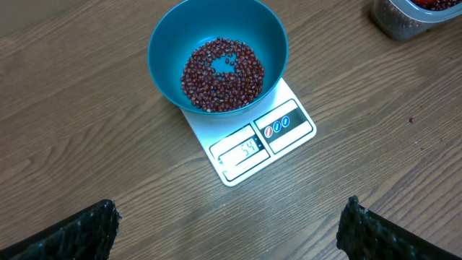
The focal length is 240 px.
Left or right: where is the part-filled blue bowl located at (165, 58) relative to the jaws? left
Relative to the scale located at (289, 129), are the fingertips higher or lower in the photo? lower
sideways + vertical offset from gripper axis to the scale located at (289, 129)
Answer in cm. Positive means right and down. 8.2, 7.2
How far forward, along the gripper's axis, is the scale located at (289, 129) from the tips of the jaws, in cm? 22.6
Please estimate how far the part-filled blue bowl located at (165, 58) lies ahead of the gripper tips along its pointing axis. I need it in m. 0.247
